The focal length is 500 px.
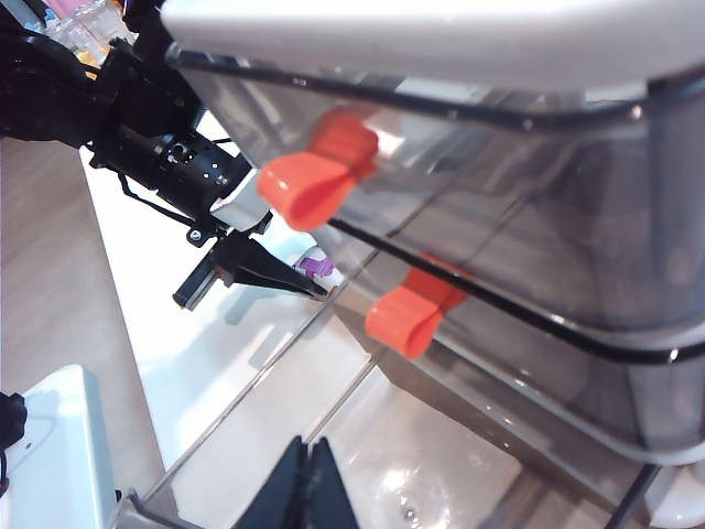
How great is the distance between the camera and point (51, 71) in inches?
11.75

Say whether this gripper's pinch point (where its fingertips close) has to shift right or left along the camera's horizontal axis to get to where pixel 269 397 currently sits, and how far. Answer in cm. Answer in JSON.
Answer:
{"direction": "left", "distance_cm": 5.5}

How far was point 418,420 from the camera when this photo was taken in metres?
0.298

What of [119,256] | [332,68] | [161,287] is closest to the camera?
[332,68]

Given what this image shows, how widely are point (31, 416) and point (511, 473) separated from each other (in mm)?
437

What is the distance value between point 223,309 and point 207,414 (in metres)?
0.103

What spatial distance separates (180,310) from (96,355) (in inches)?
65.28

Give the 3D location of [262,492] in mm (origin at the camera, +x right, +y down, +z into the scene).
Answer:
(-16, 38, 83)

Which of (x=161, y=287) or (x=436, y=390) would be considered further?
(x=161, y=287)

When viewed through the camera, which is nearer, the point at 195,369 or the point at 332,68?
the point at 332,68

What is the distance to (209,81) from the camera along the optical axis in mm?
116

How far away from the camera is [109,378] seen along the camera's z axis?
1760mm

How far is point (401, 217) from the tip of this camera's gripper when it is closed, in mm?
52

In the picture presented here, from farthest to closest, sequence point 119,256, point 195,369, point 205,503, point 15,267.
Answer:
point 15,267 → point 119,256 → point 195,369 → point 205,503

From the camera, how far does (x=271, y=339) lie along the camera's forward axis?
0.396 metres

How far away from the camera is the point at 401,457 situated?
28.8cm

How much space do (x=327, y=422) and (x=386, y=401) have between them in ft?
0.135

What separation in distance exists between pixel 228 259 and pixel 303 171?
25.5 centimetres

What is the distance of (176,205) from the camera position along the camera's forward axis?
347mm

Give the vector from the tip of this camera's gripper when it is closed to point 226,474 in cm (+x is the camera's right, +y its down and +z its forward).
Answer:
(-7.8, 10.2, 23.5)

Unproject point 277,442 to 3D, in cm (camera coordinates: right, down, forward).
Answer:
(-5.4, 11.8, 33.0)

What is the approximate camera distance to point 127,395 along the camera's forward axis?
165.9cm

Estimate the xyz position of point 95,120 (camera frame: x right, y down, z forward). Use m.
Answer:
(-0.172, -0.093, 0.329)

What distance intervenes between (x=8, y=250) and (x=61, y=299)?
0.991 meters

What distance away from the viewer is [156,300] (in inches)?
19.80

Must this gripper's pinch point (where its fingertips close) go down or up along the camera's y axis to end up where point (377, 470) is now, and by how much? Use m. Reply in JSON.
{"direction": "down", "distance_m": 0.082}

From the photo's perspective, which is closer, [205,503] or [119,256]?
[205,503]
